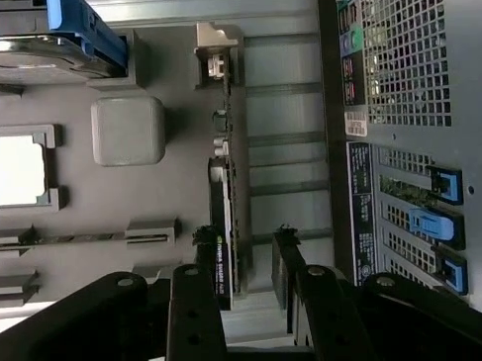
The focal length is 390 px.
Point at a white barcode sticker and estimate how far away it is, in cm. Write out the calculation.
Position in the image: (355, 118)
Opposite edges: (355, 111), (355, 135)
Size in the image = 135 − 111 = 24 px
Physical size ≈ 1.8 cm
Depth = focal length × physical size ÷ size in the image = 390 × 1.8 ÷ 24 = 29.2 cm
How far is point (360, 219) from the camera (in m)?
0.295
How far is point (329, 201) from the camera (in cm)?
30.2
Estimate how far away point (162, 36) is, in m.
0.295
